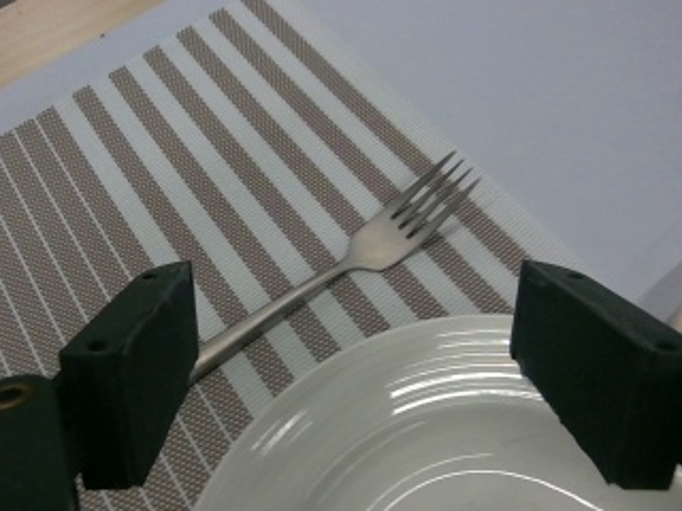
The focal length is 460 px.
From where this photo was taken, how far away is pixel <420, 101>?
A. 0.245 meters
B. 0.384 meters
A
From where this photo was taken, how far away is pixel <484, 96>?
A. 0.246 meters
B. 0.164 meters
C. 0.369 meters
A
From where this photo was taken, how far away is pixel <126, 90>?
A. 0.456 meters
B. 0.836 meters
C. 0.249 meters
C
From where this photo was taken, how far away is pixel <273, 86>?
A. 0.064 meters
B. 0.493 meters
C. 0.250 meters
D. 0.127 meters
C
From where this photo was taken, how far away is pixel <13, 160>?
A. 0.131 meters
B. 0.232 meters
B
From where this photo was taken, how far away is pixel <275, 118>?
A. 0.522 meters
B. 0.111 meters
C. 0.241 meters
C
